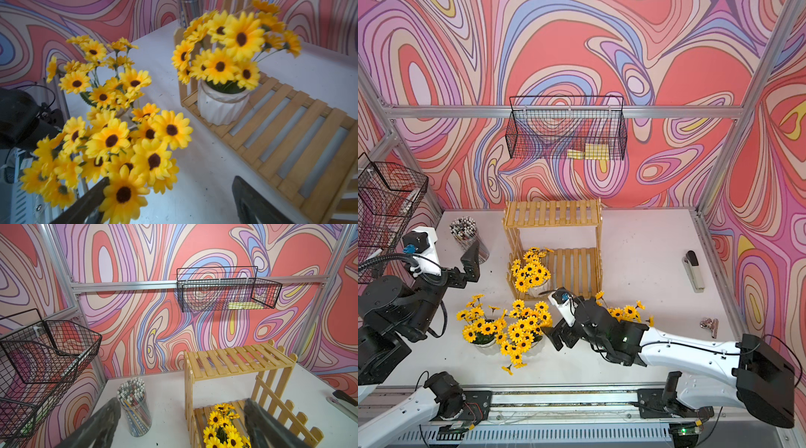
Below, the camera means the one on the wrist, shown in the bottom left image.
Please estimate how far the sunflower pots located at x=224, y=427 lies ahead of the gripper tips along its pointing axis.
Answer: approximately 11.4 cm
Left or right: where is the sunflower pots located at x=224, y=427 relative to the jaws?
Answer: right
